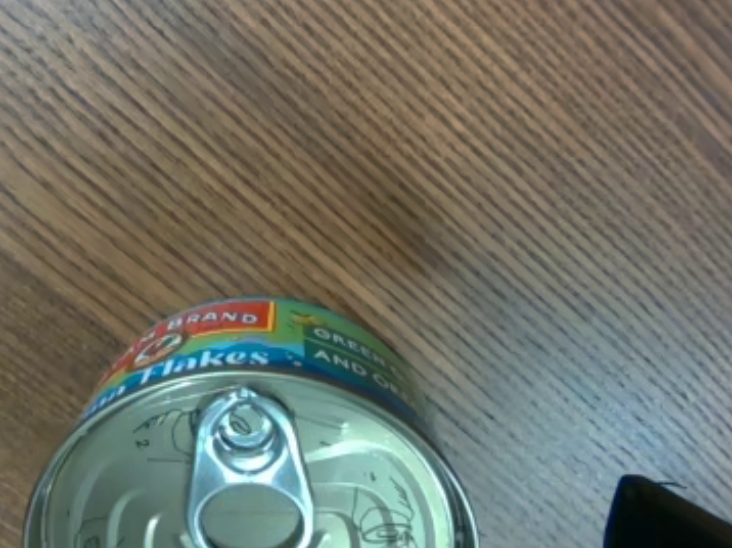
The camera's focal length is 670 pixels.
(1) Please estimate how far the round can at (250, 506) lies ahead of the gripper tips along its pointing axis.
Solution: approximately 0.9 centimetres
